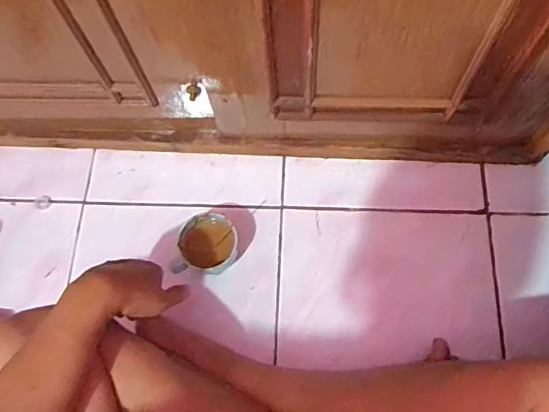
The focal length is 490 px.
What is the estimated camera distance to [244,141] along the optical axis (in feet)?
2.481

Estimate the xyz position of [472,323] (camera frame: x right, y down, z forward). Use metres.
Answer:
(0.272, 0.161, 0.667)

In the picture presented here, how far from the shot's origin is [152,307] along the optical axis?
0.545 meters

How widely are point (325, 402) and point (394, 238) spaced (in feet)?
0.860

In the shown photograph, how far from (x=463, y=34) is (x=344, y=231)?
0.323m

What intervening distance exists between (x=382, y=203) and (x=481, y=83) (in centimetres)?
23.0

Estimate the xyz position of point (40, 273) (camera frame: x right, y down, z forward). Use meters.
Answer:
(-0.351, 0.102, 0.750)

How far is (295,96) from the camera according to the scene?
623 mm

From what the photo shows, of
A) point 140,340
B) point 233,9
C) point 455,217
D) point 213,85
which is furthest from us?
point 455,217

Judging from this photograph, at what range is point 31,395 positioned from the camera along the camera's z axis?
44.4 centimetres

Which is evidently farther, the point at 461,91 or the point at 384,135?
the point at 384,135

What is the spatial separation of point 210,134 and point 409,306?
15.19 inches

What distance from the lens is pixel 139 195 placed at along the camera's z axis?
2.564 feet

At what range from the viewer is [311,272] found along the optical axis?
0.710 meters

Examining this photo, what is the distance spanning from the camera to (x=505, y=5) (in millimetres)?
459

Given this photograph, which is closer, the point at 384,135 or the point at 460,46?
the point at 460,46

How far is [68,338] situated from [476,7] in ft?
1.632

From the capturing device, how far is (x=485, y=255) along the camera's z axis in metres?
0.697

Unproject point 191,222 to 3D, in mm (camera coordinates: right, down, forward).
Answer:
(-114, 22, 682)

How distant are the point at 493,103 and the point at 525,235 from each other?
0.718 feet

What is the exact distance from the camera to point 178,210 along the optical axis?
2.479 ft

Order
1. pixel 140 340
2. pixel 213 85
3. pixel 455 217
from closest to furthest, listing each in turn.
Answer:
pixel 140 340, pixel 213 85, pixel 455 217

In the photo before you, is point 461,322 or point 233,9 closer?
point 233,9
